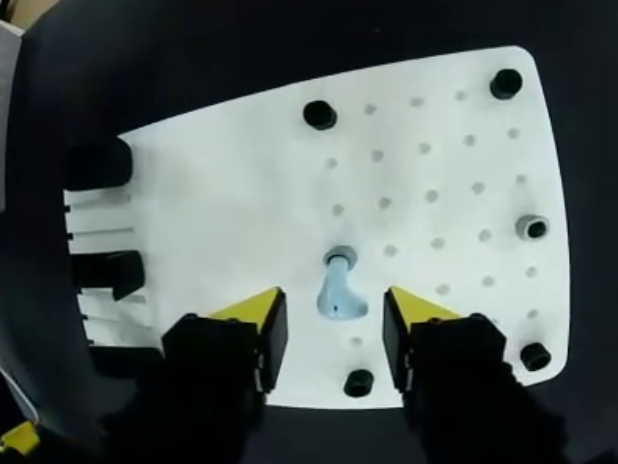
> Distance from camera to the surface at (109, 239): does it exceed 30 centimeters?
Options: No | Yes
No
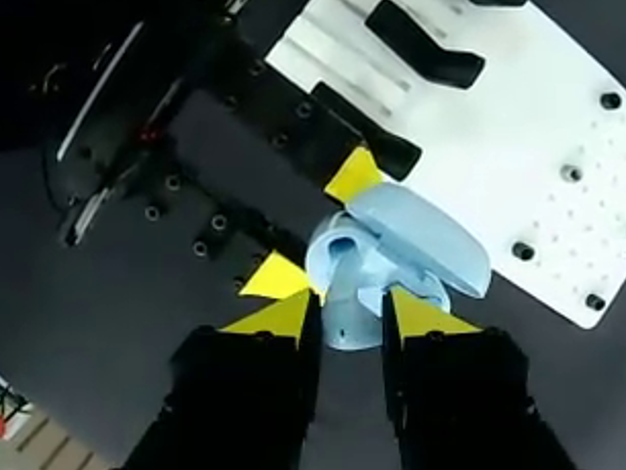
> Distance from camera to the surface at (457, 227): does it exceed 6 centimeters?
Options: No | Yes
Yes
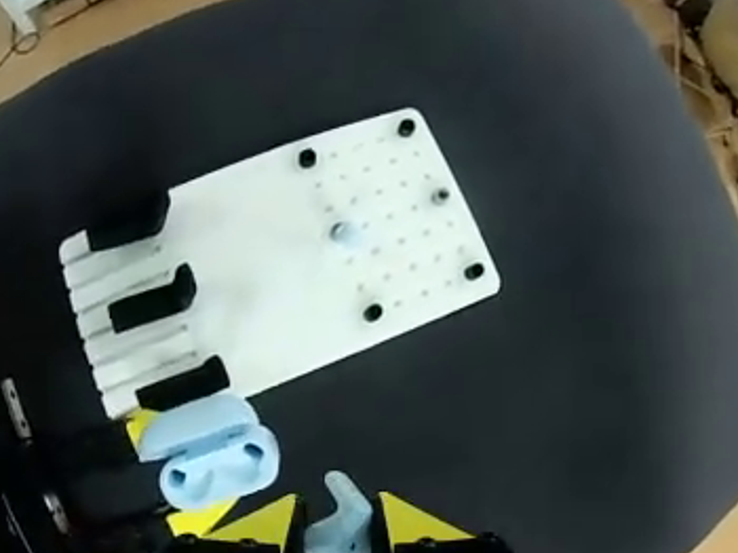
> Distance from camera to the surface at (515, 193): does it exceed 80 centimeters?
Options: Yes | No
No
